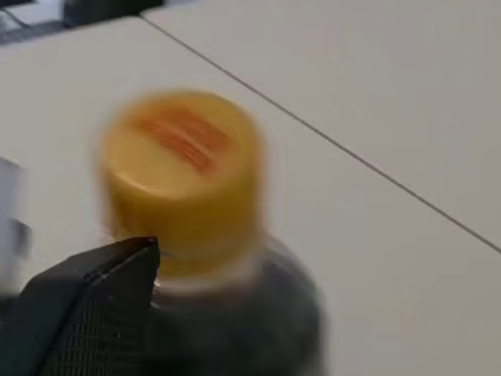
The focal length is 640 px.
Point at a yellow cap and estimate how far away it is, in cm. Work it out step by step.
Position in the image: (183, 152)
Edge pixels: (104, 184), (261, 184)
Apparent span = 261 - 104 = 157 px
True span ≈ 2.8 cm
Depth = focal length · true span / apparent span = 640 · 2.8 / 157 = 11.4 cm
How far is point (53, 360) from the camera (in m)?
0.065
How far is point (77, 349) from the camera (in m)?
0.071
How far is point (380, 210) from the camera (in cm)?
35.4
